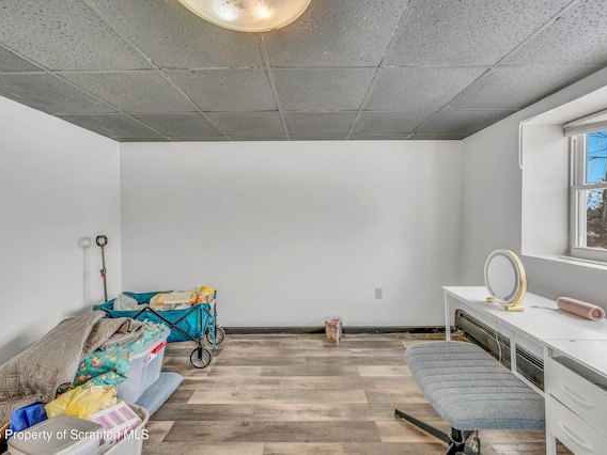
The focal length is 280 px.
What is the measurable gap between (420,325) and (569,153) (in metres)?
2.05

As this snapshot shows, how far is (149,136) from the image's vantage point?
286cm

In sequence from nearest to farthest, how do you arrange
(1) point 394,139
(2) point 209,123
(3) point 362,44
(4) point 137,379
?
(3) point 362,44
(4) point 137,379
(2) point 209,123
(1) point 394,139

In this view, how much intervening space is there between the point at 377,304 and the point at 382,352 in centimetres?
56

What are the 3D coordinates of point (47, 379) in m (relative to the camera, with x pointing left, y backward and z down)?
(1.47, -1.62, 0.88)

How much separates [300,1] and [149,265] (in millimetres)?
2980

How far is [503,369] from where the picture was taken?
147cm

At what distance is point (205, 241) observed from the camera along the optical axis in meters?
3.14

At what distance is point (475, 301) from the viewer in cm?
183

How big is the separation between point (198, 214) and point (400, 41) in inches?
99.6

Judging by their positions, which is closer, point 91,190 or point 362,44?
point 362,44

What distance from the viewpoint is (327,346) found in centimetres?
281

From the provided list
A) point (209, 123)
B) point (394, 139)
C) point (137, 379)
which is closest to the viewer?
point (137, 379)

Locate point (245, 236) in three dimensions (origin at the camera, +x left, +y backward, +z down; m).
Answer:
(0.65, -3.13, 0.10)

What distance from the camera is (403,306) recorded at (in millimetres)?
3105

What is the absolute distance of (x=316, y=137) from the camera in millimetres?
2937

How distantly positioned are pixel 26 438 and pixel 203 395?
102 centimetres

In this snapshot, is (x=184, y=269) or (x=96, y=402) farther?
(x=184, y=269)

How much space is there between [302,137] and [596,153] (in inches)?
91.1

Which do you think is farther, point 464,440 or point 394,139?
point 394,139

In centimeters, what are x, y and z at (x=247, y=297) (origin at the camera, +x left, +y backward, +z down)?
(63, -313, 78)

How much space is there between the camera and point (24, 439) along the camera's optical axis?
1231mm

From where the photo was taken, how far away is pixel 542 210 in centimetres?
215
